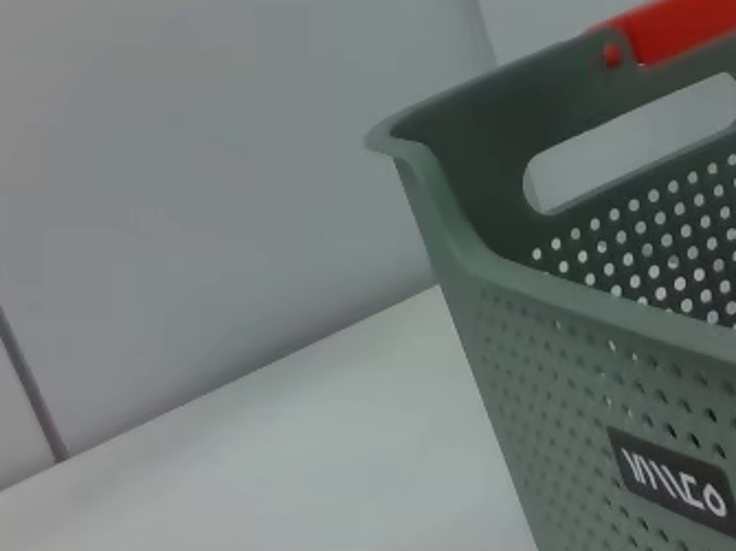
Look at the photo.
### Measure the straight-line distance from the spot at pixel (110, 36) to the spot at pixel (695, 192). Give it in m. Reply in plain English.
The actual distance between the spot at pixel (110, 36) and the spot at pixel (695, 192) is close to 0.42 meters.

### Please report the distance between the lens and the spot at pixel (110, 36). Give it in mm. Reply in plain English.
Looking through the camera, the spot at pixel (110, 36) is about 833 millimeters away.

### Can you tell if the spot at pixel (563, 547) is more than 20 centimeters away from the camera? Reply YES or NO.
YES

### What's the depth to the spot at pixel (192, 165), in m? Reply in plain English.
Seen from the camera, the spot at pixel (192, 165) lies at a depth of 0.87 meters.

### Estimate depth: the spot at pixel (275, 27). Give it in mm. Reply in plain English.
The depth of the spot at pixel (275, 27) is 867 millimeters.

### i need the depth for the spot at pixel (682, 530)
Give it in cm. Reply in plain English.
The distance between the lens and the spot at pixel (682, 530) is 38 centimeters.

